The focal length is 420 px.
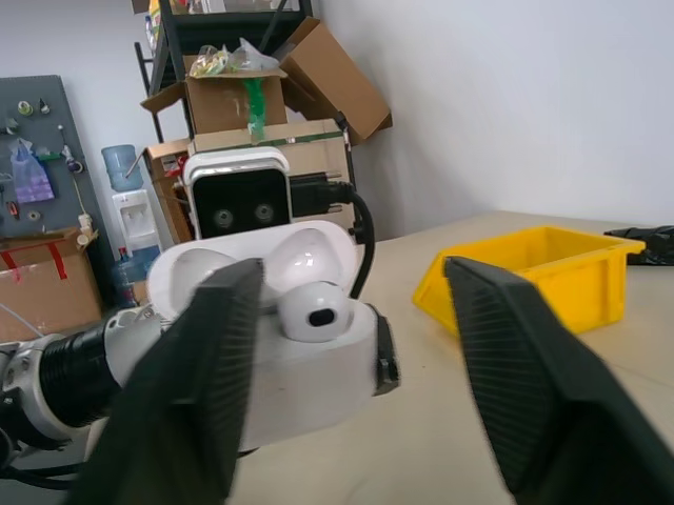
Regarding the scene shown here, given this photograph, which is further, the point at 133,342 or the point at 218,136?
the point at 218,136

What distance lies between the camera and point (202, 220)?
0.18m

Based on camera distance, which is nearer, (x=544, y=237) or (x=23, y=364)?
(x=23, y=364)

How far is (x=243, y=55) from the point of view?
3.537 feet

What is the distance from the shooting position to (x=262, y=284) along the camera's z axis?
4.27 inches

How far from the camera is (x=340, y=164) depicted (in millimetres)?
1176

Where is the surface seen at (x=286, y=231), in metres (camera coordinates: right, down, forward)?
(-0.019, -0.009, 0.172)

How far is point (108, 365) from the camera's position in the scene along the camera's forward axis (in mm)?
238

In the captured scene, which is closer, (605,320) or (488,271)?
(488,271)

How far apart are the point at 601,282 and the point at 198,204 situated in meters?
0.36

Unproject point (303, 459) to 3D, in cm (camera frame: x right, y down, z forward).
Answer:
(-2.0, 13.8, 28.0)

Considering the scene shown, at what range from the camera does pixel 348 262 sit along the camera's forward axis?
15.4cm

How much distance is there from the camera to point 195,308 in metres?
0.08

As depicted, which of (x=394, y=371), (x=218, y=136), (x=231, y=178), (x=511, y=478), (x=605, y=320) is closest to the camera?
(x=511, y=478)

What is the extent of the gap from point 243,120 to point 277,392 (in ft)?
3.51

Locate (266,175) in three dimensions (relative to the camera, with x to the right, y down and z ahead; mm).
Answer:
(-29, -35, 185)

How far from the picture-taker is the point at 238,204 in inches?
7.33

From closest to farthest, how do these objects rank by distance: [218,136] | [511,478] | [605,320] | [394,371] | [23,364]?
[511,478] → [394,371] → [23,364] → [605,320] → [218,136]

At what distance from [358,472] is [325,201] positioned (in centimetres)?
17.2

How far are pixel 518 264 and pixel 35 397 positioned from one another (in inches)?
18.82

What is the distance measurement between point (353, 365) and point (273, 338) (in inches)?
0.83

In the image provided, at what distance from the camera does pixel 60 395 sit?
0.24m

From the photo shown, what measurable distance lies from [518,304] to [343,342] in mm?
43
